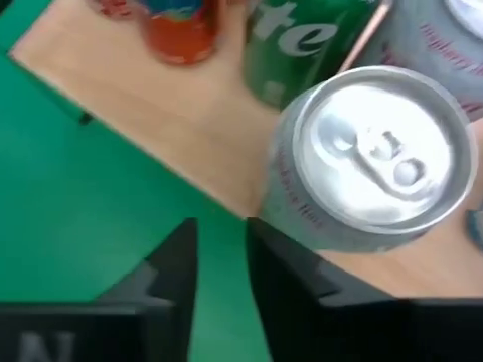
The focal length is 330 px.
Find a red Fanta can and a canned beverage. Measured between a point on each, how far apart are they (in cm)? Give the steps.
Red Fanta can: at (180, 24), depth ≈ 19.3 cm
Canned beverage: at (372, 170), depth ≈ 9.6 cm
Difference across the image ≈ 10.8 cm
Depth difference = 19.3 - 9.6 = 9.7 cm
Distance = √(difference across the image² + depth difference²) = √(10.8² + 9.7²) = 14.5 cm
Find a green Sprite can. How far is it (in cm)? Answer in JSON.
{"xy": [305, 34], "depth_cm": 14.5}
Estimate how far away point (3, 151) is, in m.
0.403
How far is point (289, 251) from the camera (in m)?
0.078
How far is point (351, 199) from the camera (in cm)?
9.7
